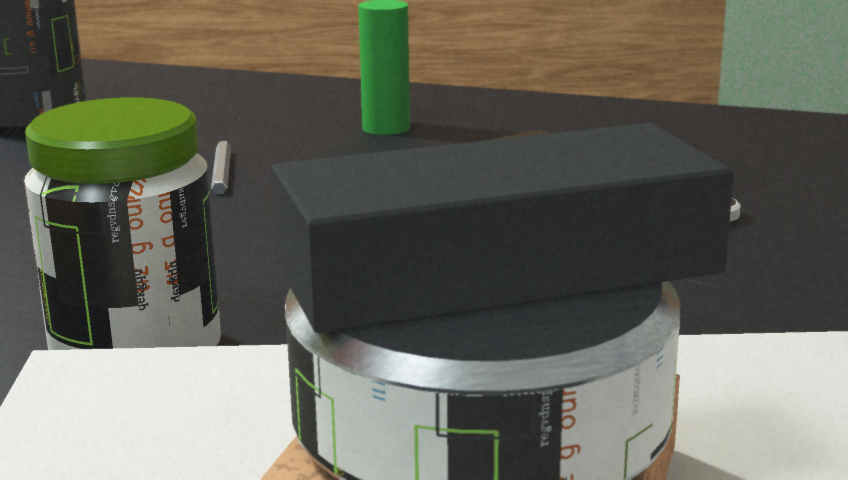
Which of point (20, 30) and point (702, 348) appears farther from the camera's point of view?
point (20, 30)

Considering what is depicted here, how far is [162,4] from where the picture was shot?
301.7 centimetres

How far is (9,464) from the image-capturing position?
306mm

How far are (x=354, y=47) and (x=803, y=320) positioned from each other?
2.669 meters

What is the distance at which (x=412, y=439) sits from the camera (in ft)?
0.777

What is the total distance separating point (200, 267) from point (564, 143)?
210mm

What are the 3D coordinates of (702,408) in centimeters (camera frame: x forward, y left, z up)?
(32.8, -7.4, -4.5)

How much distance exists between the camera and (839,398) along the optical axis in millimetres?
332

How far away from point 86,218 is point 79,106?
56 mm

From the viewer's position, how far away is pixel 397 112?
0.736m

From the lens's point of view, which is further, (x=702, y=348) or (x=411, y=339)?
(x=702, y=348)

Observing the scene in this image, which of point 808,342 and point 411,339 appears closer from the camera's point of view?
point 411,339

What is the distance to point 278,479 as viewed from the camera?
0.259 meters

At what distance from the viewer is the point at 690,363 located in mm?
351

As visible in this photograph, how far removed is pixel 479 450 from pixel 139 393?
13.7 centimetres

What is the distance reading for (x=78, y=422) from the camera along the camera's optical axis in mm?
325

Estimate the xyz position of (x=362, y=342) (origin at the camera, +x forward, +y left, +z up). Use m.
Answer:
(0.240, 0.012, -0.020)
